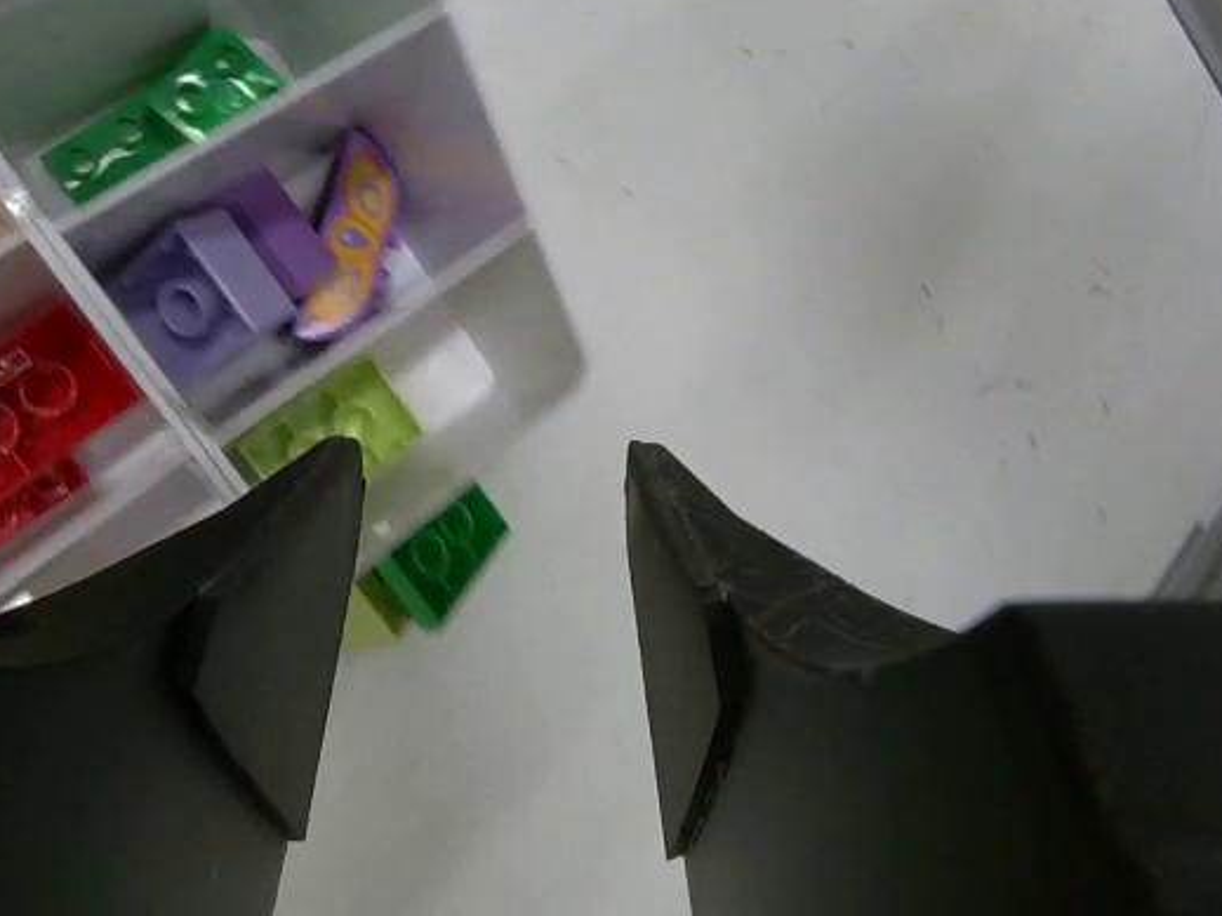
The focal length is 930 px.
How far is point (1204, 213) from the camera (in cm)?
46.9
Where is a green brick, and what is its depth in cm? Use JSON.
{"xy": [439, 563], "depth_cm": 26.9}
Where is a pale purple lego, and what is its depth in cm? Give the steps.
Pixel: (198, 293)
Opposite edges: (156, 237), (239, 351)
Span in the image = sqrt((239 - 156)^2 + (351 - 237)^2) = 141 px
True span ≈ 3.3 cm
Depth = focal length * true span / span in the image = 930 * 3.3 / 141 = 21.8 cm
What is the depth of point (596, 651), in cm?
33.0
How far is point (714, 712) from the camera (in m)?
0.080
